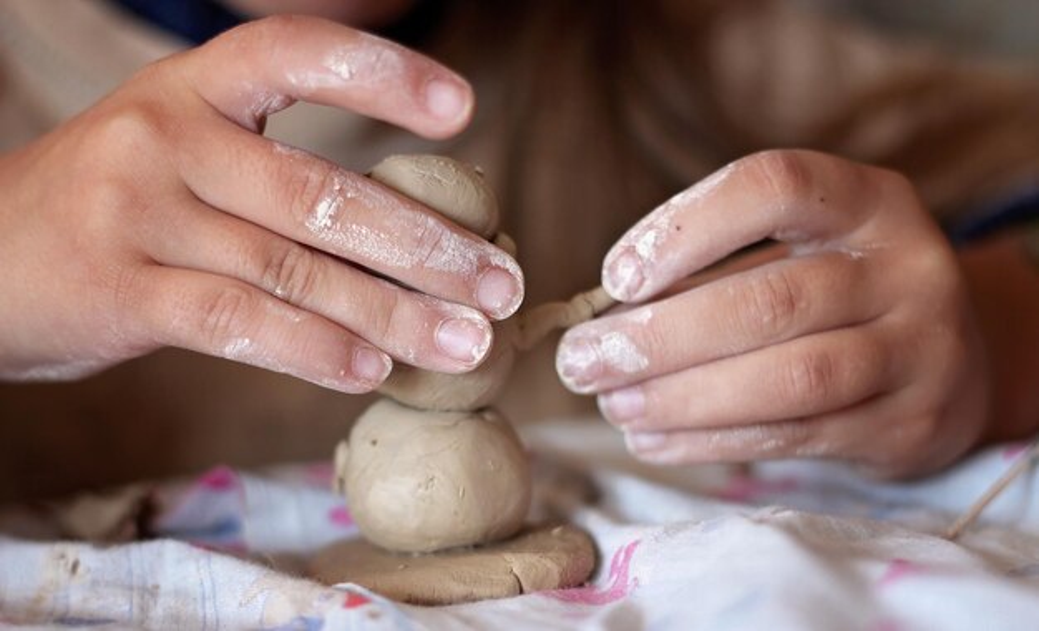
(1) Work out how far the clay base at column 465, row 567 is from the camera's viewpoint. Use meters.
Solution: Estimated at 0.32 meters.
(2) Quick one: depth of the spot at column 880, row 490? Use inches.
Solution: It's roughly 15 inches from the lens.
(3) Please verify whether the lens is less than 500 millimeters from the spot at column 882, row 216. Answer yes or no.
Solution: Yes.
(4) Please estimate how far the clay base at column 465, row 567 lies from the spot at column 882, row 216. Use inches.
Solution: Around 5 inches.
